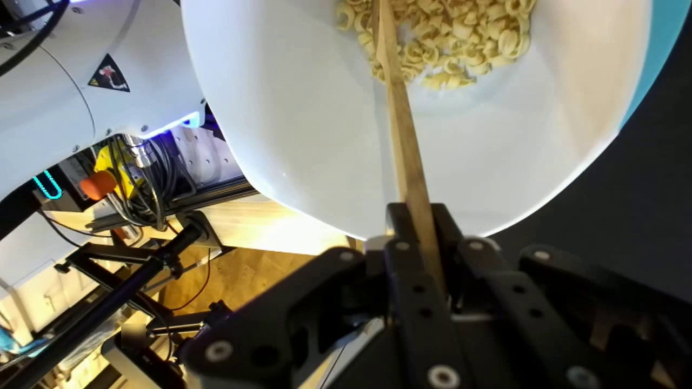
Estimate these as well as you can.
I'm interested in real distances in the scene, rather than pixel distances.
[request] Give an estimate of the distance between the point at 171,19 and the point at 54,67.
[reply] It comes to 131 mm.
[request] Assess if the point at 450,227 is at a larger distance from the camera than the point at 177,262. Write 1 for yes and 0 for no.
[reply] 0
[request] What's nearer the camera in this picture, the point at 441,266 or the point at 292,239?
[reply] The point at 441,266.
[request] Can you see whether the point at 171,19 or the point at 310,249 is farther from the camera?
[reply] I'd go with the point at 310,249.
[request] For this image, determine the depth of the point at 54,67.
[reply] 337 mm from the camera.
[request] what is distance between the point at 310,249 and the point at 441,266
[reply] It's about 491 mm.
